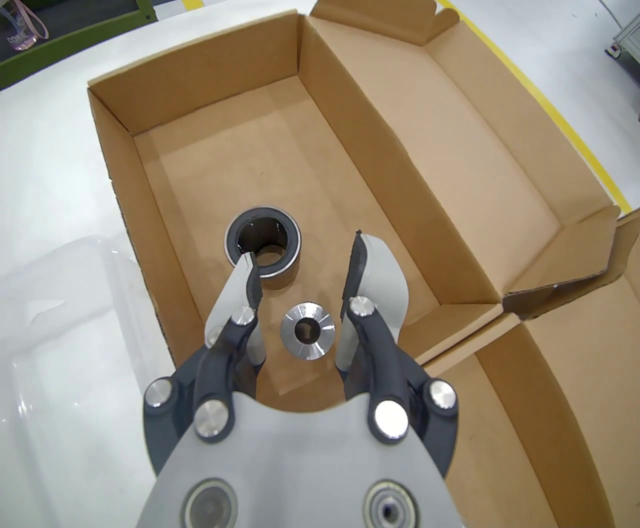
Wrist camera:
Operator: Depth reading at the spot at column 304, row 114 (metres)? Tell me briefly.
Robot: Roughly 0.26 meters.
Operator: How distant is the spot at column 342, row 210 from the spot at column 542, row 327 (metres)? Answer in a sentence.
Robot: It comes to 0.18 meters.
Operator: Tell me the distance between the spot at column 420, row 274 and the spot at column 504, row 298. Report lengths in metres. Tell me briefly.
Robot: 0.07 meters
